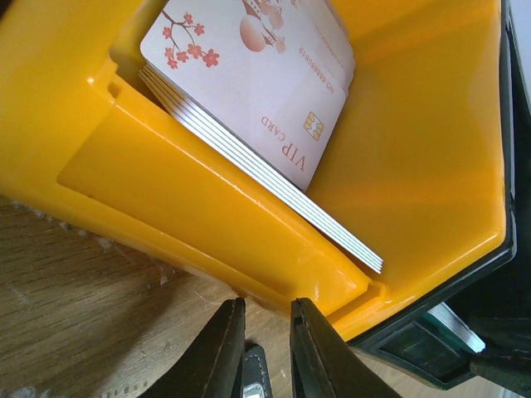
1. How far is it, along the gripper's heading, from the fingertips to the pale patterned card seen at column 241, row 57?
I'd say 5.6 centimetres.
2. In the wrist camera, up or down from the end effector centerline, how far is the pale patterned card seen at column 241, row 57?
Move 6.9 centimetres up.
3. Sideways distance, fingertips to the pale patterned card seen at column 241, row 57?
0.9 centimetres to the left, roughly.
